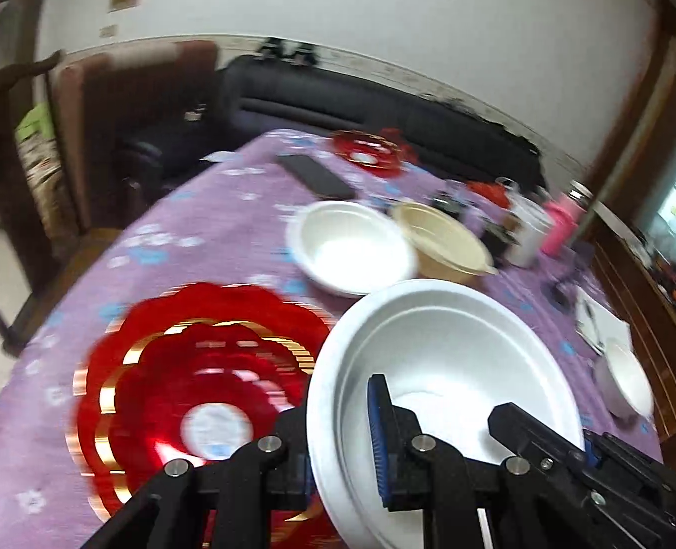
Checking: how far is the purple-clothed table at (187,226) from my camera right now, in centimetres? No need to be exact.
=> The camera is 32 centimetres from the purple-clothed table at (187,226).
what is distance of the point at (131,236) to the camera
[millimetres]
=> About 291 millimetres.
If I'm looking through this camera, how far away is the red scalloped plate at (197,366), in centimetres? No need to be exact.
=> I'd say 21 centimetres.
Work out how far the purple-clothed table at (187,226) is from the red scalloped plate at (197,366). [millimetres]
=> 183 millimetres
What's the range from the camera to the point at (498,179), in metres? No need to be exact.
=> It's about 1.39 metres away.
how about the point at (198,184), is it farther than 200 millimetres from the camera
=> yes
